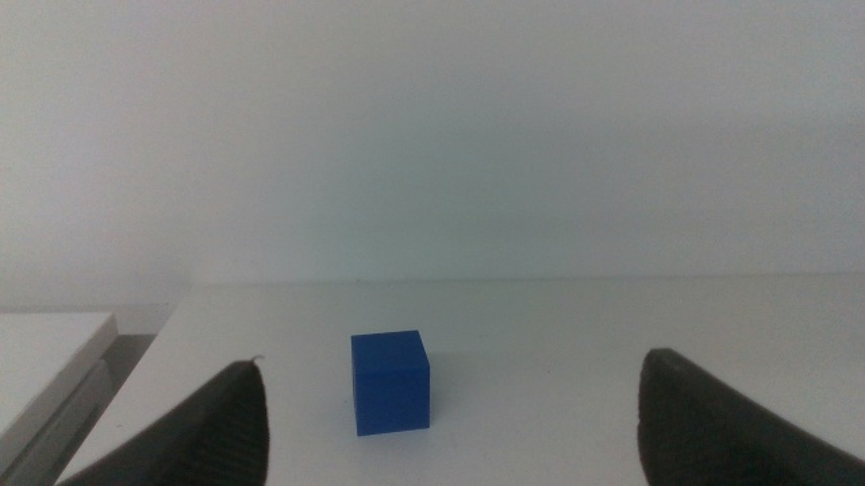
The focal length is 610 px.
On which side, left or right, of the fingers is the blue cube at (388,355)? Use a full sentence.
The blue cube at (388,355) is positioned to the gripper's left.
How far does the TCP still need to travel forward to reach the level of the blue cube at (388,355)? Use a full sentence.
For the fingertips to be even with the blue cube at (388,355), the arm must advance 265 millimeters.
